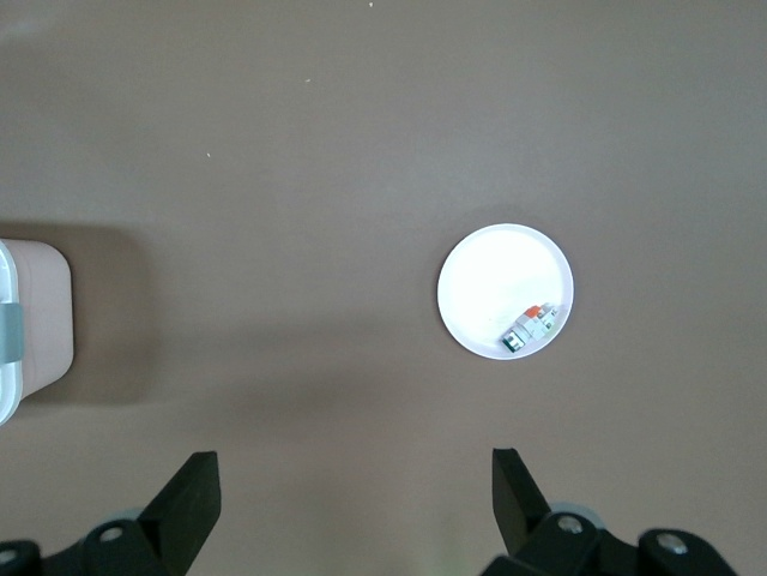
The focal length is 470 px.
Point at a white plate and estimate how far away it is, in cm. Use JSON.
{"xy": [507, 269], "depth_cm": 63.6}
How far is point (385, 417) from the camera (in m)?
0.66
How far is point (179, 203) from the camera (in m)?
0.64
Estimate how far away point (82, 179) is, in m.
0.63
